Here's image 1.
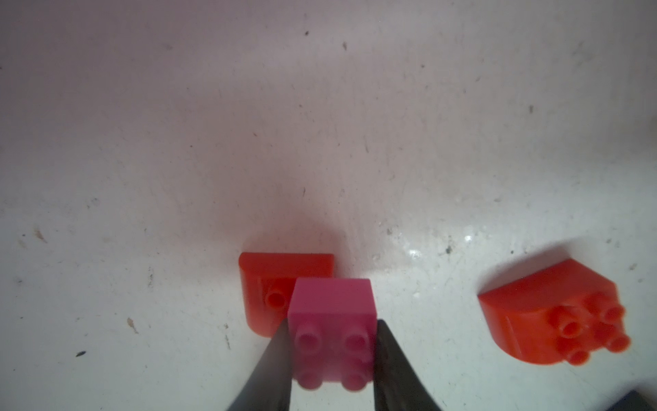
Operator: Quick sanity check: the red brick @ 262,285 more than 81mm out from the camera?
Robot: yes
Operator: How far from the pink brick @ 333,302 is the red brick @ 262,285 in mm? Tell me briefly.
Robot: Estimated: 38mm.
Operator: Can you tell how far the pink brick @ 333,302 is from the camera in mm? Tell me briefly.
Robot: Estimated at 83mm.
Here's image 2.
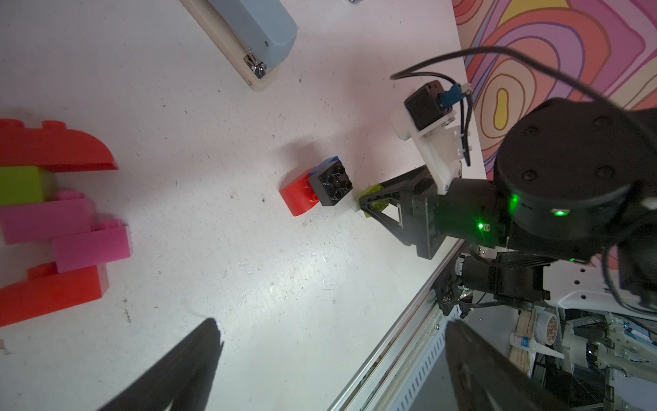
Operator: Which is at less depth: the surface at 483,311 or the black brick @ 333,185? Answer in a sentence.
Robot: The black brick @ 333,185 sits closer.
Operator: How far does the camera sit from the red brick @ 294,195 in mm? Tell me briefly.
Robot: 242mm from the camera.
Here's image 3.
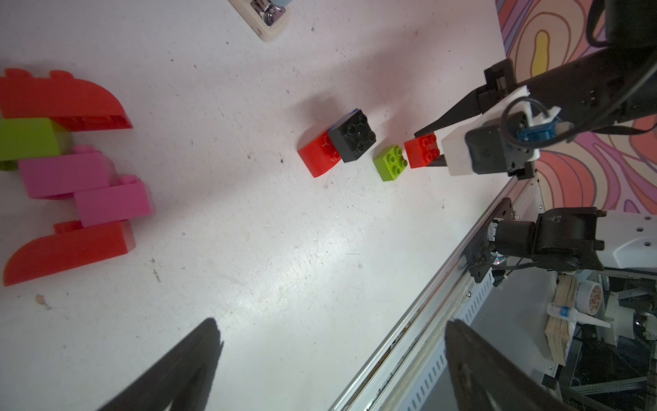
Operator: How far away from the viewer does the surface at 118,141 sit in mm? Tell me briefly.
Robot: Approximately 159mm.
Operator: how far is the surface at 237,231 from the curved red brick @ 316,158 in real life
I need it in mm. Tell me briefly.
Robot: Just about 98mm.
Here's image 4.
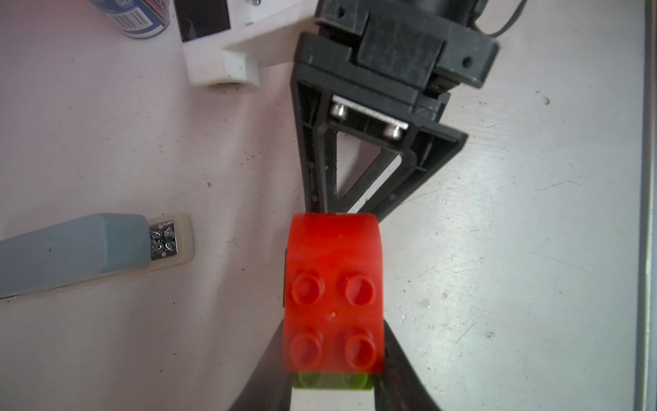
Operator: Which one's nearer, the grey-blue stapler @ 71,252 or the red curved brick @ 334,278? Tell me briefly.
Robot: Closer: the red curved brick
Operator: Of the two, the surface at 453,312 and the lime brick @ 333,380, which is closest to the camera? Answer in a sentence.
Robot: It's the lime brick @ 333,380.
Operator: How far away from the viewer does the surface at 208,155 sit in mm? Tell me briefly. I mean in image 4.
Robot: Close to 205mm.
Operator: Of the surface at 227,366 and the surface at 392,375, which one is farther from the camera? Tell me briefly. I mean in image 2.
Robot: Probably the surface at 392,375.
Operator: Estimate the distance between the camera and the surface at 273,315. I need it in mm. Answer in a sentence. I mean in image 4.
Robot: The depth is 182mm.
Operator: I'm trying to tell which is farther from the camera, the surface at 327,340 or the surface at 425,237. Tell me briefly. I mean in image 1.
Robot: The surface at 425,237, I'd say.
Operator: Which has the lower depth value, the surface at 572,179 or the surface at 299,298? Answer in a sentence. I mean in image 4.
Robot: The surface at 299,298 is the nearer one.
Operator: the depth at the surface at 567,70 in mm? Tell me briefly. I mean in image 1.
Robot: Somewhere near 89mm.
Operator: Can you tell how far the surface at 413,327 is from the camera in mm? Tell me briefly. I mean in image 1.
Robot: Roughly 127mm from the viewpoint.
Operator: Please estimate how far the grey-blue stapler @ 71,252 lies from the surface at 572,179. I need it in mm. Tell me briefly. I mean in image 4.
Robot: Close to 355mm.
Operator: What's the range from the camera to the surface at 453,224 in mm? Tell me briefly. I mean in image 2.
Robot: Looks like 224mm.
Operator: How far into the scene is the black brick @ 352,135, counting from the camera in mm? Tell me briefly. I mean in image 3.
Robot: Around 204mm.
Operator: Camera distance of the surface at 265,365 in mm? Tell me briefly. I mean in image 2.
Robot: About 229mm.
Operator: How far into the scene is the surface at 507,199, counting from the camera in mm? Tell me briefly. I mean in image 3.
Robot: 490mm.
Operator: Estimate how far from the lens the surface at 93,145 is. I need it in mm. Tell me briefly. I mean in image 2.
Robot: 139mm or so.
